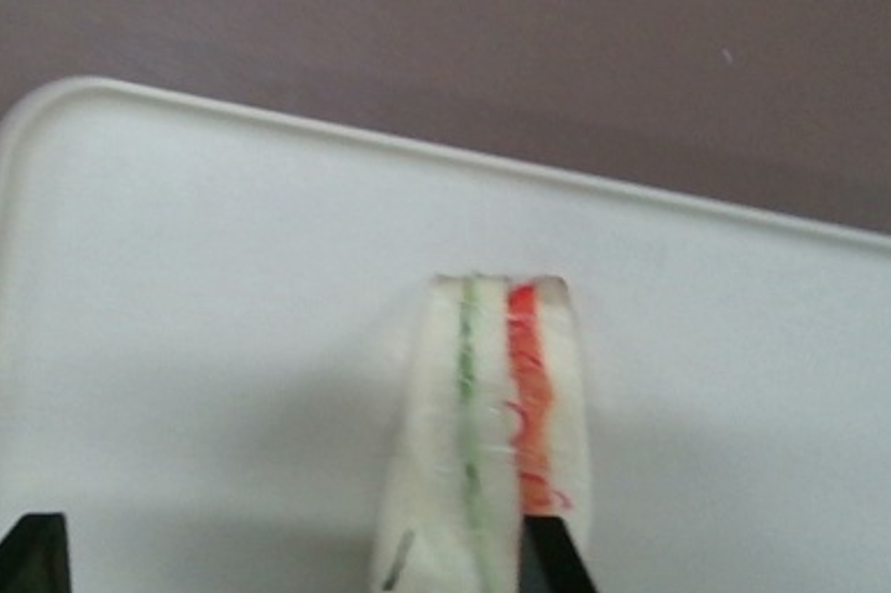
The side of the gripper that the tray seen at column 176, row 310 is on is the left.
